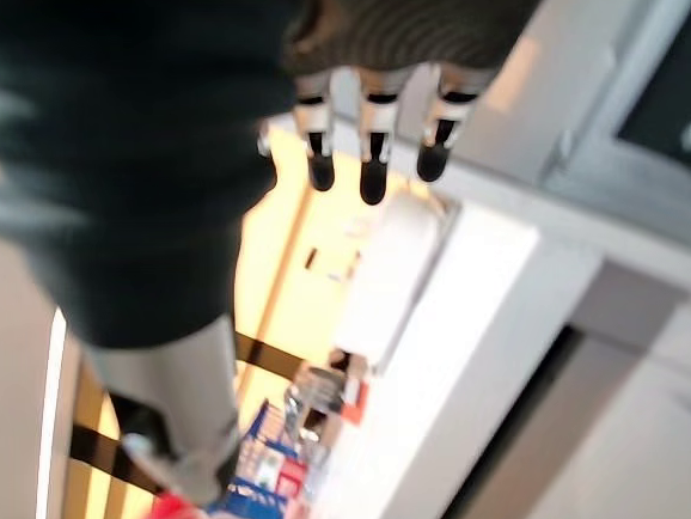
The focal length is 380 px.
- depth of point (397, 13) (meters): 0.068
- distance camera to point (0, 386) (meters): 1.572
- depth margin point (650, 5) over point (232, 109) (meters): 0.247
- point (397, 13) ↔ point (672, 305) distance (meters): 0.322
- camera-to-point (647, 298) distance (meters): 0.287
